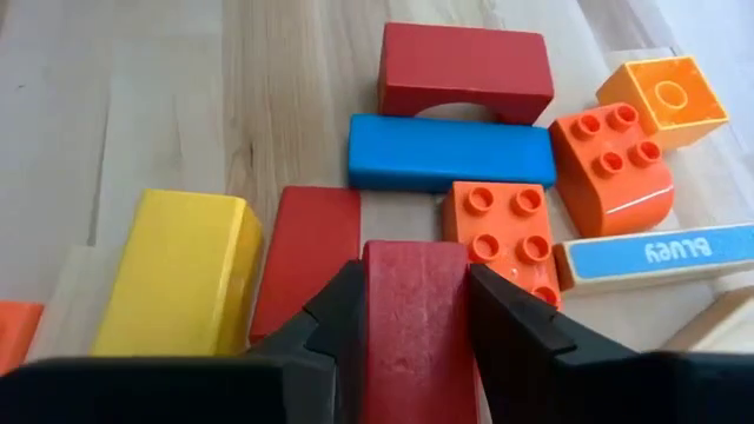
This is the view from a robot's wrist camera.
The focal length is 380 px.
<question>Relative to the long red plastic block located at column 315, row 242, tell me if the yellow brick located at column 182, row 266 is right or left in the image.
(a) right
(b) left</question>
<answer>(b) left</answer>
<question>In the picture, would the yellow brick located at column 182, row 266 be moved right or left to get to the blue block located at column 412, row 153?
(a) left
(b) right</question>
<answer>(b) right</answer>
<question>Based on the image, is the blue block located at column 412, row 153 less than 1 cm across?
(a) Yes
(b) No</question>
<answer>(b) No</answer>
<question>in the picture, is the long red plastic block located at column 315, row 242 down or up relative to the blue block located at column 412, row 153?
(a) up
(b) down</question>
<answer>(b) down</answer>
